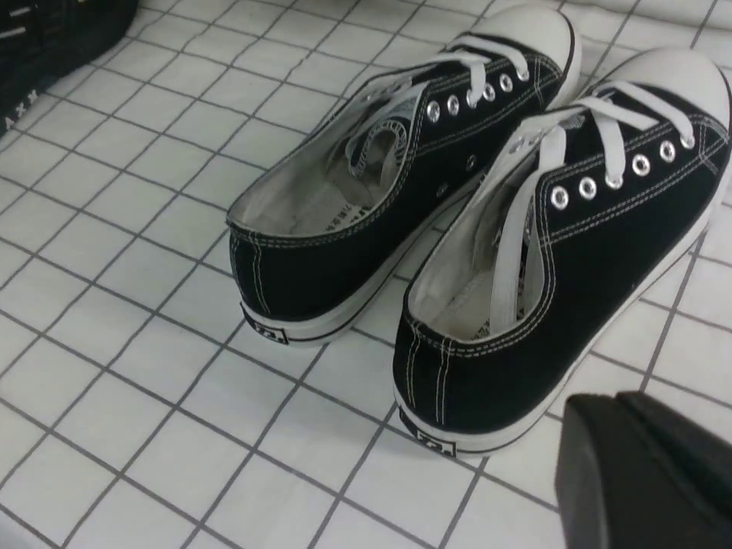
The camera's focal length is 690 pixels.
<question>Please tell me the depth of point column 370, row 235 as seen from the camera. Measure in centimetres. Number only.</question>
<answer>32.5</answer>
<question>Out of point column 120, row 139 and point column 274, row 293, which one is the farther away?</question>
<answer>point column 120, row 139</answer>
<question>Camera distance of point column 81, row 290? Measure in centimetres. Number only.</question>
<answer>40.5</answer>
